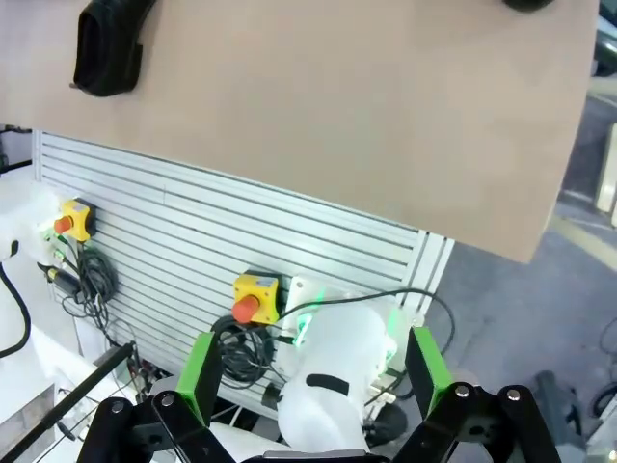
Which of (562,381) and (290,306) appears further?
(562,381)

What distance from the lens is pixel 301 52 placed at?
0.362 meters

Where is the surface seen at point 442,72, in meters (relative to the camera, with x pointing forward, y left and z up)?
(0.328, -0.143, 0.178)

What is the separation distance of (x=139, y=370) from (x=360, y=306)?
0.655 metres

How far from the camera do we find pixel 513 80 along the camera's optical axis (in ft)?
1.004

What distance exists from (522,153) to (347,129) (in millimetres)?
201

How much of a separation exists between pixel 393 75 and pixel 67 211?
2.441 feet

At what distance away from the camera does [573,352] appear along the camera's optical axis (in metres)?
1.245

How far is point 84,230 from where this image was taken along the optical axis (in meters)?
0.702

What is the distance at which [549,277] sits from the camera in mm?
1183

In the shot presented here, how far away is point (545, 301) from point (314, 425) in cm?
129.0

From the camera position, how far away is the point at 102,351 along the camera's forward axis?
979mm

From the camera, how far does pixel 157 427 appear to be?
0.090 m

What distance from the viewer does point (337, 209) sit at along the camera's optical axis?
0.562 m

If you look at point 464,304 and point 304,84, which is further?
point 464,304

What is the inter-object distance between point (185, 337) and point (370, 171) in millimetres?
616

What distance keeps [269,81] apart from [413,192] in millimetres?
212

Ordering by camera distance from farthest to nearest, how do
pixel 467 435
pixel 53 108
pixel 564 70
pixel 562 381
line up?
pixel 562 381
pixel 53 108
pixel 564 70
pixel 467 435

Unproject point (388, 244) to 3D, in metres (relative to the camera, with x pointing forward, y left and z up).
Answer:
(0.557, -0.130, -0.008)

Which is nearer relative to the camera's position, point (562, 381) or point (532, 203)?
point (532, 203)

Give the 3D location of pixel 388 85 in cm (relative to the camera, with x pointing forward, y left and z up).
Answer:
(35.0, -8.7, 16.7)

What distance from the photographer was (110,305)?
2.744 ft

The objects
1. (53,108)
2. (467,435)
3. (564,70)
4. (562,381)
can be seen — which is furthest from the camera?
(562,381)
